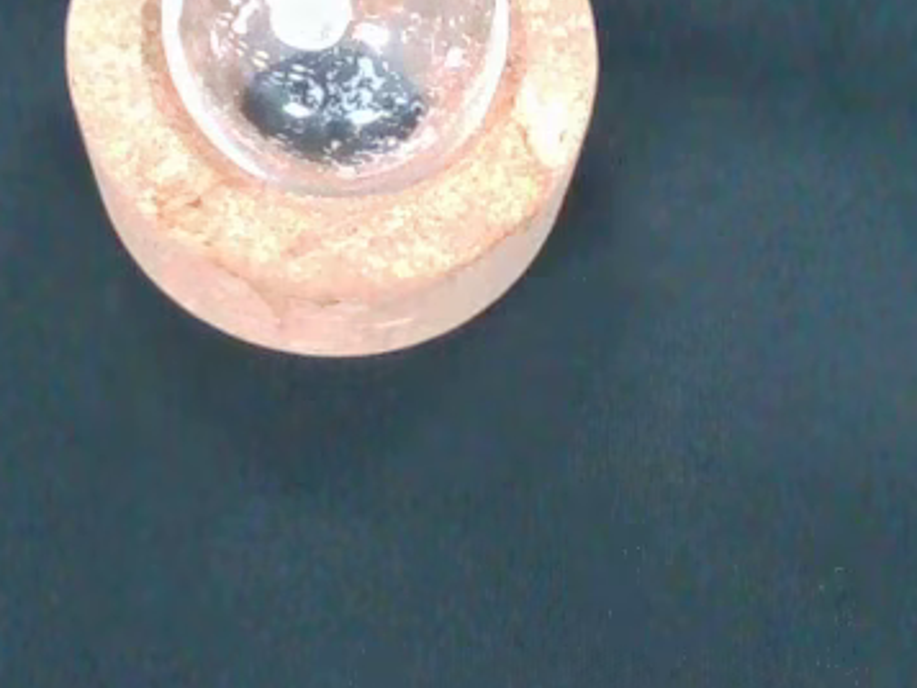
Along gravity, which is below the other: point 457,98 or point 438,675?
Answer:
It's point 438,675.
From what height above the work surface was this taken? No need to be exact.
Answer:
The camera is at 24 centimeters.
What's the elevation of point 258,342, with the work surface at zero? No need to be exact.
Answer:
Its height is 0 centimeters.
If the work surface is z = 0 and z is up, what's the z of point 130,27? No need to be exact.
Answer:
Its height is 3 centimeters.
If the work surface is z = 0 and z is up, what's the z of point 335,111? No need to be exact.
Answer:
Its height is 4 centimeters.
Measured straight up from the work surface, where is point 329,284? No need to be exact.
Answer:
It's 3 centimeters up.
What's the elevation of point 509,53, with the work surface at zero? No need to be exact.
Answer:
Its height is 3 centimeters.
